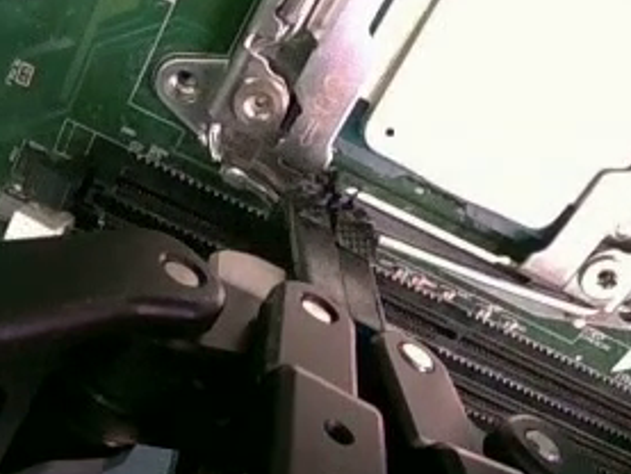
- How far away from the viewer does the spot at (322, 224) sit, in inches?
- About 5.9 inches
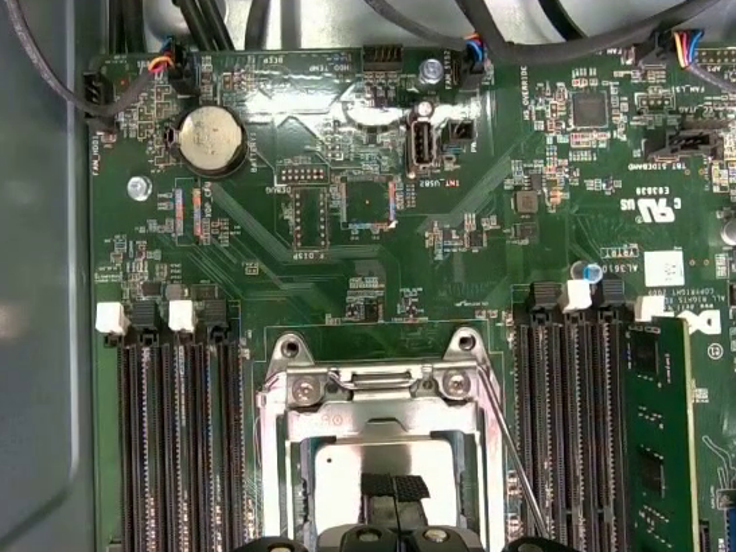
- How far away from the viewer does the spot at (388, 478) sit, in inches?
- About 5.7 inches
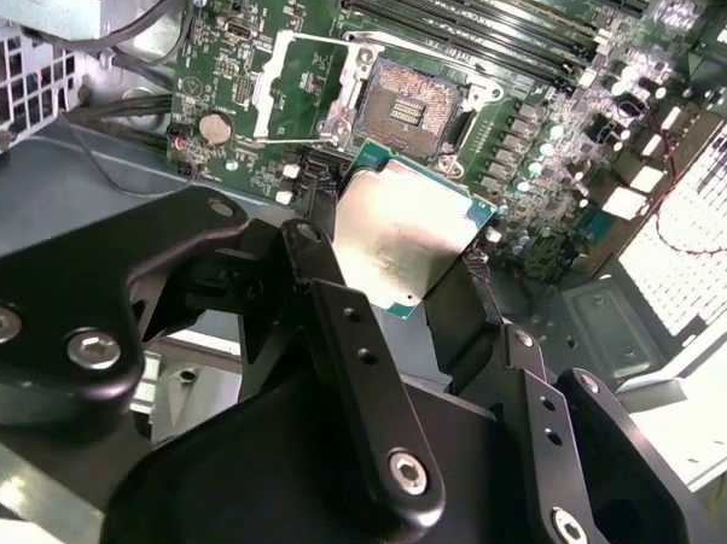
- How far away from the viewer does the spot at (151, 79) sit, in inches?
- About 12.0 inches
